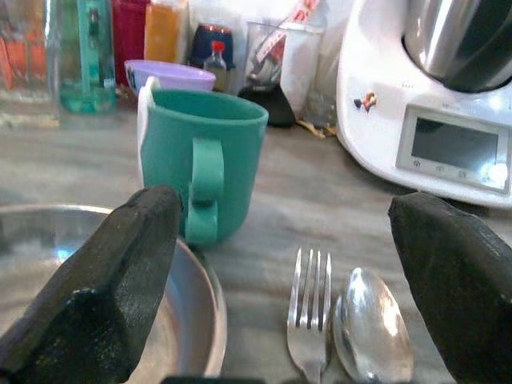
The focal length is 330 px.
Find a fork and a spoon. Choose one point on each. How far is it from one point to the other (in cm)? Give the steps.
Fork: at (307, 343), depth ≈ 16.1 cm
Spoon: at (371, 322), depth ≈ 17.1 cm
Offset in the image plane ≈ 3.6 cm
Depth offset = 17.1 − 16.1 = 1.0 cm
Total distance = √(offset in the image plane² + depth offset²) = √(3.6² + 1.0²) = 3.7 cm
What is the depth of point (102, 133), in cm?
38.5
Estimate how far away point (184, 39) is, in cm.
54.1
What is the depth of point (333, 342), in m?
0.16
